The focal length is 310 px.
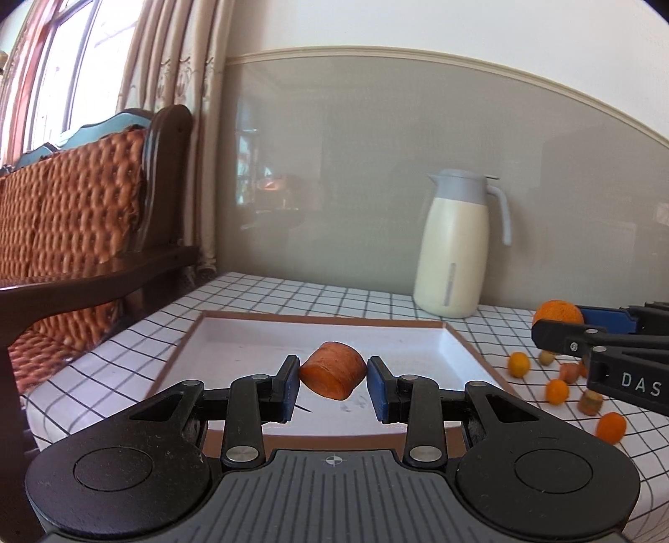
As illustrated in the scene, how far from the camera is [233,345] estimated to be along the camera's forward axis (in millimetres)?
396

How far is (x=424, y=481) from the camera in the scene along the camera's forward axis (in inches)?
2.01

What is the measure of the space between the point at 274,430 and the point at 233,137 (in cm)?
68.9

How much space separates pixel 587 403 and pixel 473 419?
350mm

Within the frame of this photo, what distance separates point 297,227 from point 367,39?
508 mm

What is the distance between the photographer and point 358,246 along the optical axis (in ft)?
2.316

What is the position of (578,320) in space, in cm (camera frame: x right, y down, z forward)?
(14.5, 1.9, 14.4)

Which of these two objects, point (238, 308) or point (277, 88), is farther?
point (277, 88)

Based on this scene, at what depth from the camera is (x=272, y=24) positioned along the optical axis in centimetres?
59.8

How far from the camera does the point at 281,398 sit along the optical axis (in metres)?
0.098

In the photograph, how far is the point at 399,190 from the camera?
2.153 ft

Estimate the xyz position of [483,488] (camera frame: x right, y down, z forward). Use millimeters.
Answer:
(29, 39, 46)

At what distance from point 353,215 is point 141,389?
0.553 meters

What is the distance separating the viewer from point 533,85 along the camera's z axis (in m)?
0.517

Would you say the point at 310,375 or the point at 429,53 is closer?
the point at 310,375

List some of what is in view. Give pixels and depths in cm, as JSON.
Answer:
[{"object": "checked tablecloth", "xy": [292, 292], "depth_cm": 63.0}, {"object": "stubby orange carrot chunk", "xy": [333, 370], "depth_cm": 13.3}, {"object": "grey lid", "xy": [460, 188], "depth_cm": 50.9}, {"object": "white floor", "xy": [250, 342], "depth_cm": 40.1}]

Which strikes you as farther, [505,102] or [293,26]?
[293,26]

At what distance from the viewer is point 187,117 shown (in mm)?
605
